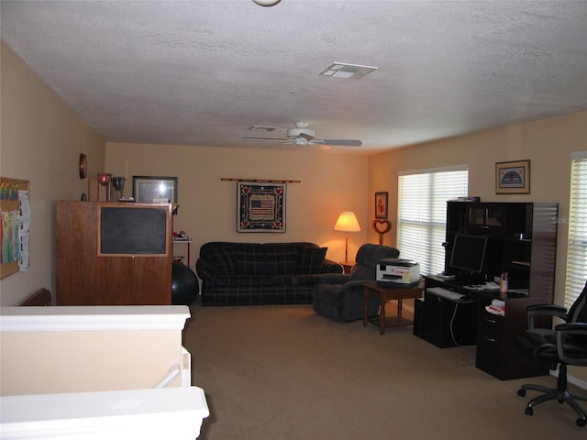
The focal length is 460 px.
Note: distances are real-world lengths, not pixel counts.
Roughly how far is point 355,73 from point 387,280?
3207 mm

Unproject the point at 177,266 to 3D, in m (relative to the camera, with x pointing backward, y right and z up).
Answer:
(-5.52, -1.40, -0.56)

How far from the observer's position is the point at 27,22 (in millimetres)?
2207

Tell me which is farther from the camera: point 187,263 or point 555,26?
point 187,263

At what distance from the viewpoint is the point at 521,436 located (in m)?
3.13

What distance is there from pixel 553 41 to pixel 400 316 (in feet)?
13.8

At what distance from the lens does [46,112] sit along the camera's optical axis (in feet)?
11.1

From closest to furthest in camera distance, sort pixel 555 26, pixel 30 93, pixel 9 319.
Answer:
pixel 9 319
pixel 555 26
pixel 30 93

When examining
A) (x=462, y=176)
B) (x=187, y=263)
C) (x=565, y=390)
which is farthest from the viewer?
(x=187, y=263)

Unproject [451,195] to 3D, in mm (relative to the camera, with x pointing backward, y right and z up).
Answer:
(-5883, 2036, 313)

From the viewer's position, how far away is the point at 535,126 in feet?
14.9

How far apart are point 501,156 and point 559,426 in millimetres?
2785

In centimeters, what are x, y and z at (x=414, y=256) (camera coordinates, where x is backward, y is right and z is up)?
(-670, 177, -53)

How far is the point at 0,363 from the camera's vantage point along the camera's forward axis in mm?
1784

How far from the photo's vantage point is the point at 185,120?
15.9 ft

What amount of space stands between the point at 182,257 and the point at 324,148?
2.79 metres

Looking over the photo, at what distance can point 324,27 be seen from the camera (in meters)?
2.18

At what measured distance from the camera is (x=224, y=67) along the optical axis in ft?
9.45

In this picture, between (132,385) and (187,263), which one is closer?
(132,385)

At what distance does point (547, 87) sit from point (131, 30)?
2759mm

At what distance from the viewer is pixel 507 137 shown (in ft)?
16.0

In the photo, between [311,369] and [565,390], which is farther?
[311,369]

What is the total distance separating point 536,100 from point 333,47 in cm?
206
